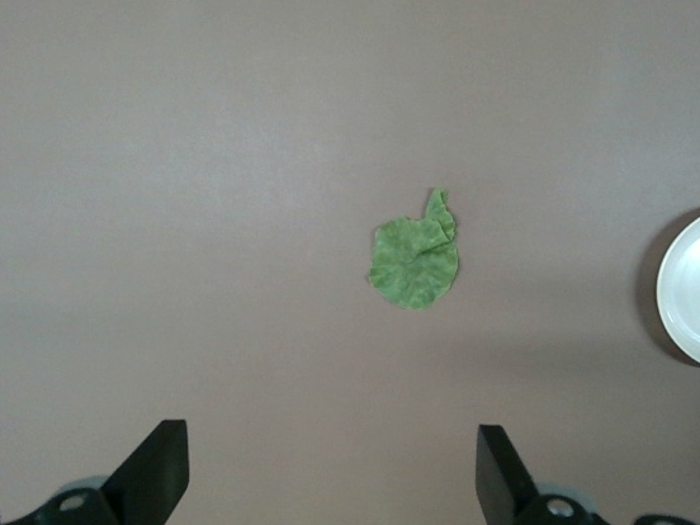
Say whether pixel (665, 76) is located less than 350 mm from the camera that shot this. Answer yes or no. No.
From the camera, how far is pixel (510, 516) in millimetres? 114 mm from the camera.
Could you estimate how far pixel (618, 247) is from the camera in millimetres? Looks like 578 mm.
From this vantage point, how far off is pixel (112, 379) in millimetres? Depth: 655 mm.
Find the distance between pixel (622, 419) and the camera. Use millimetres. Its depth is about 595 mm.
